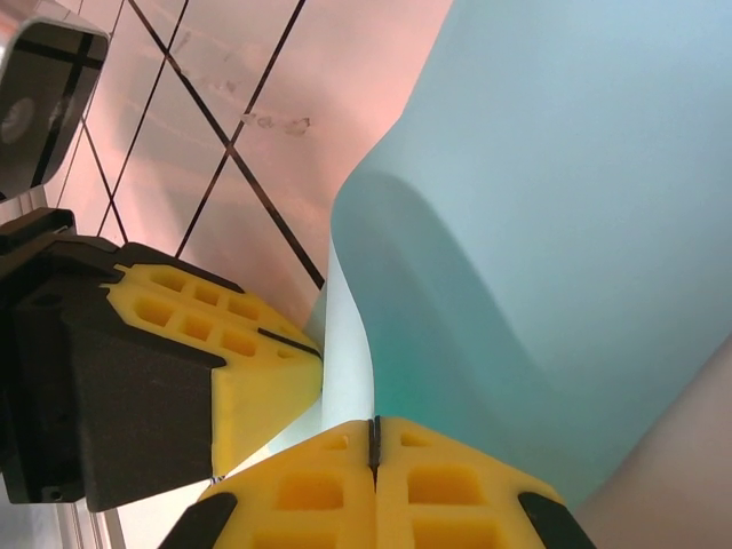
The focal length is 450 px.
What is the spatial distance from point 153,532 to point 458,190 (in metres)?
0.218

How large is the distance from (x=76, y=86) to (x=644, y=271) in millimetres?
129

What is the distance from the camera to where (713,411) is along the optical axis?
0.079 meters

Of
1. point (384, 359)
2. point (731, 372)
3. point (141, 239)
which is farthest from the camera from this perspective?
point (141, 239)

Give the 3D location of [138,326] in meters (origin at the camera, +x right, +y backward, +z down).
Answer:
(-0.055, -0.109, 0.011)

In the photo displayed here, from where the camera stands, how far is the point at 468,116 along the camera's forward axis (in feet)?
0.383

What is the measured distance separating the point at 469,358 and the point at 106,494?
10.2 cm

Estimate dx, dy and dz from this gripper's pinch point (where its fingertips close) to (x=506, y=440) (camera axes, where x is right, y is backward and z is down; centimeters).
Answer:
(3.0, -1.1, 0.3)

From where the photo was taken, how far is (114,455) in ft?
0.374

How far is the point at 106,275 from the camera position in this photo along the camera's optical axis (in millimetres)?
122

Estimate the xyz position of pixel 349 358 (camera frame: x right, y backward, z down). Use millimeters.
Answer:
(-4, -124, 22)

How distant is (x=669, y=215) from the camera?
85mm

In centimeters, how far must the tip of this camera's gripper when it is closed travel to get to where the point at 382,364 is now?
3.8

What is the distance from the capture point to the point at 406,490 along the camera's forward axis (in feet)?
0.213

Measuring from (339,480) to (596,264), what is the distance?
0.067 m

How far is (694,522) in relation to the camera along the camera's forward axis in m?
0.080

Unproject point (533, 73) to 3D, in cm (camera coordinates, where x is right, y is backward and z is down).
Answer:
(4.0, -10.6, -4.8)

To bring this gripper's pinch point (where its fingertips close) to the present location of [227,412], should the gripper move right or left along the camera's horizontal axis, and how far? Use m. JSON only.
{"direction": "left", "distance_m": 0.037}

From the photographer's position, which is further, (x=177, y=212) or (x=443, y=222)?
(x=177, y=212)

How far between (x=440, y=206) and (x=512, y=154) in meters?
0.022

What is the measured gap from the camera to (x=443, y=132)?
0.122 m

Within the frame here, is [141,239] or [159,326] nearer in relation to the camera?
[159,326]

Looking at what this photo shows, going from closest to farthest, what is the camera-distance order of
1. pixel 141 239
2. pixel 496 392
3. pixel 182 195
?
pixel 496 392 → pixel 182 195 → pixel 141 239

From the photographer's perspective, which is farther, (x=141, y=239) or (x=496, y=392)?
(x=141, y=239)

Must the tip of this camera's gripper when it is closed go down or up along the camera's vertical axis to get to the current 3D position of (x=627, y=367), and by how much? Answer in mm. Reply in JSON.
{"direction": "up", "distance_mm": 17}

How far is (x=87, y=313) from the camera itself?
104 mm
